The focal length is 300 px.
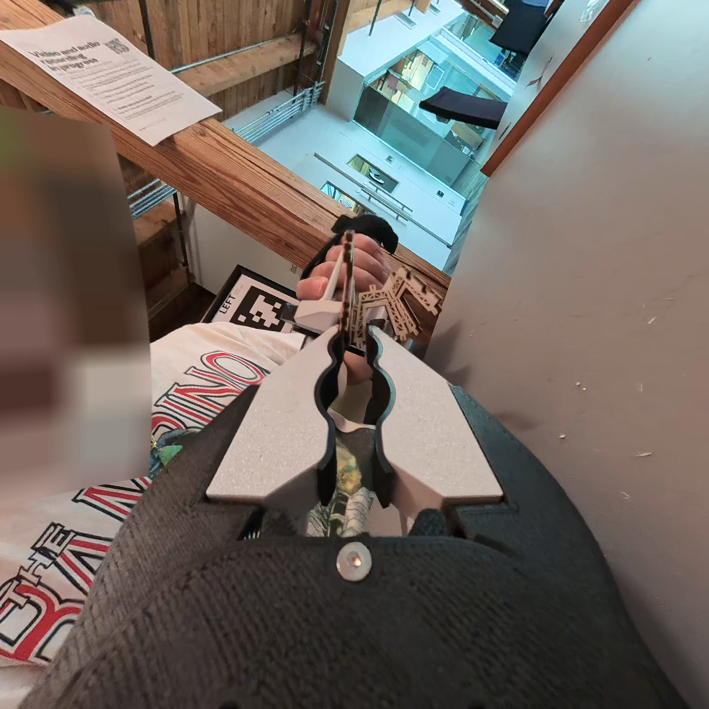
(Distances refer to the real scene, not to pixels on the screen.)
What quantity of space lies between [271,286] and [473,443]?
0.985 meters

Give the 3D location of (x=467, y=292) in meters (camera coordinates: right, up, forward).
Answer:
(0.129, 0.071, 0.339)

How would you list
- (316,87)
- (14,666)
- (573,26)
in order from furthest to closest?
1. (316,87)
2. (573,26)
3. (14,666)

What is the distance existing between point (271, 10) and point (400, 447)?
17.654 feet

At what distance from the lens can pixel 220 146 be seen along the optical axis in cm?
83.0

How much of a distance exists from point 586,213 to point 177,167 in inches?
39.89

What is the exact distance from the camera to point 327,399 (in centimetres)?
10.5

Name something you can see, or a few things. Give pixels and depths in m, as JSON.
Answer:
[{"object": "wooden beam", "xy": [237, 181], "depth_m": 0.812}]

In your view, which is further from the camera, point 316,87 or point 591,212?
point 316,87

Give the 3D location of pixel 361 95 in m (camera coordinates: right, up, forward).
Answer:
(0.109, 4.110, 4.727)

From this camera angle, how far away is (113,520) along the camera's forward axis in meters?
0.251

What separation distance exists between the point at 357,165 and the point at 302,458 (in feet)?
16.861

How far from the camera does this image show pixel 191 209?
336.5 centimetres

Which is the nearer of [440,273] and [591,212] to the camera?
[591,212]

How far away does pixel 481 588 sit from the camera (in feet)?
0.153

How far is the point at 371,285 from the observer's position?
222 millimetres

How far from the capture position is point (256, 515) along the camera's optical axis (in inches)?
2.40

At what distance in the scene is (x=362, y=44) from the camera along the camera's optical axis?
4732mm
